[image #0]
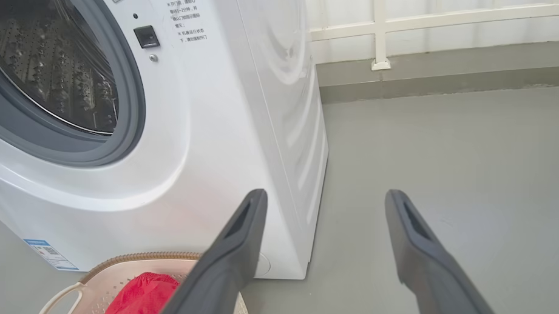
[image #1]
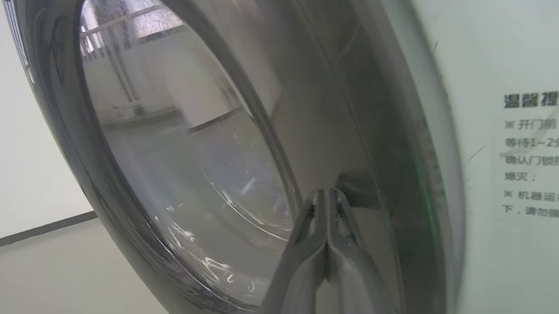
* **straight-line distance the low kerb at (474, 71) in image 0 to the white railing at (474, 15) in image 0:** 18.7 cm.
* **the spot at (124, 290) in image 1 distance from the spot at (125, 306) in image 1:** 6.8 cm.
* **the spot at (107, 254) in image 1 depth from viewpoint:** 108.5 cm.
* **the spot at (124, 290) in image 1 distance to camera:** 89.7 cm.
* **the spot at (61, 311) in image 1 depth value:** 89.6 cm.
